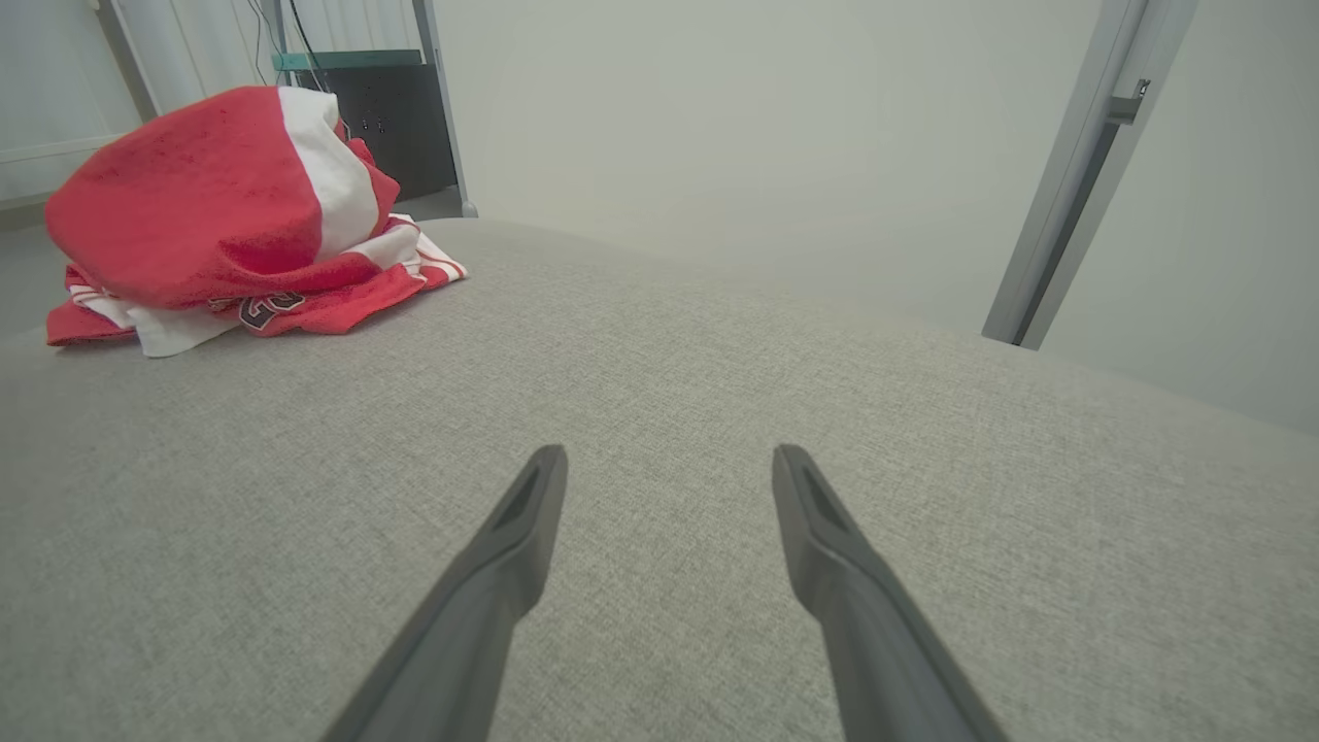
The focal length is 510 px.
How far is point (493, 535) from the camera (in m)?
0.084
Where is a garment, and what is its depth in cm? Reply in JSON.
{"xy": [207, 227], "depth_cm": 25.2}
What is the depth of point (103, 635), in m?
0.141
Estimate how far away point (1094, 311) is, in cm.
49.1
